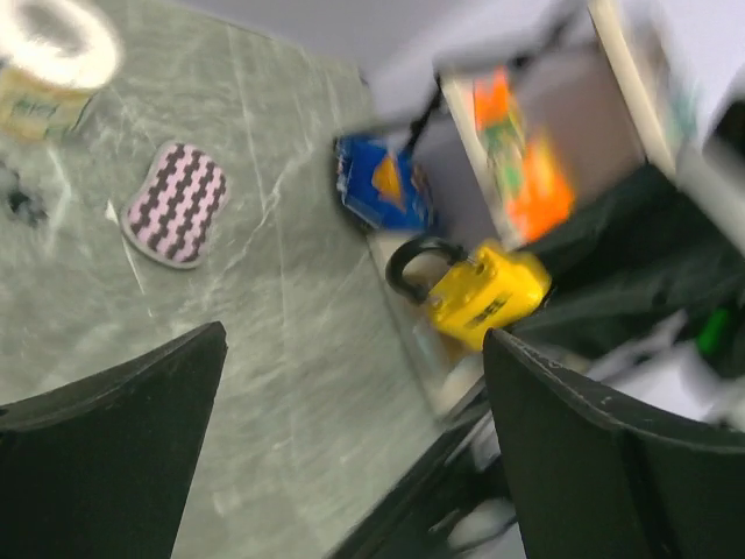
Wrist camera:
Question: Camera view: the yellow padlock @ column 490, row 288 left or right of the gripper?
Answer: right

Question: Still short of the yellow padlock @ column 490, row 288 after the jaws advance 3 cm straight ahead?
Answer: yes

